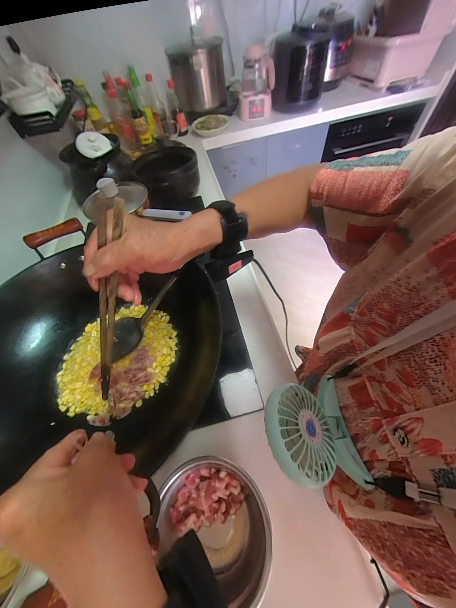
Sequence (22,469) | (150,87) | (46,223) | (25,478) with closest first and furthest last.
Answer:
(25,478), (22,469), (46,223), (150,87)

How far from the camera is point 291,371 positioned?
0.455m

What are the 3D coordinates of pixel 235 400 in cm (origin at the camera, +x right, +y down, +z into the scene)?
(1.4, 19.3, 42.8)

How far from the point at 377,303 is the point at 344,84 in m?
1.628

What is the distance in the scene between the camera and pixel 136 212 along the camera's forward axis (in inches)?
22.93

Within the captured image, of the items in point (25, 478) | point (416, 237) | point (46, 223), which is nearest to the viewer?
point (25, 478)

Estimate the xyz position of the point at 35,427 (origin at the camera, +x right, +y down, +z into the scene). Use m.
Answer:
(-0.310, 0.199, 0.344)

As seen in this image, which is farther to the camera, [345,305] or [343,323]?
[345,305]

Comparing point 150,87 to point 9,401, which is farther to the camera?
point 150,87

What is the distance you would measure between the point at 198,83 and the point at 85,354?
4.815 ft

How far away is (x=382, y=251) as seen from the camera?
204 millimetres

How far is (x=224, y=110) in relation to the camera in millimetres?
1165

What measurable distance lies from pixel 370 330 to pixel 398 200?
11.6cm

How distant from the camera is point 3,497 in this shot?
0.426 ft

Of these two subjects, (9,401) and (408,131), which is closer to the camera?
(9,401)

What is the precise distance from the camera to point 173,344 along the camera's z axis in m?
0.426

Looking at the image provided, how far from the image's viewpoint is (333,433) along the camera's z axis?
0.218 metres

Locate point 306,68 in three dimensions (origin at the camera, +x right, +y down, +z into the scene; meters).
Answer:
(0.340, -1.014, 0.923)

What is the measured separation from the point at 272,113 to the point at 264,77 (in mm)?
136

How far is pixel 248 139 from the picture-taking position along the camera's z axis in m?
1.122

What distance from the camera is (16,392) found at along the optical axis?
1.198 feet

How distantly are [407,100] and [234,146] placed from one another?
0.887 m

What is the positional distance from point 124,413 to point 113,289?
0.254 metres
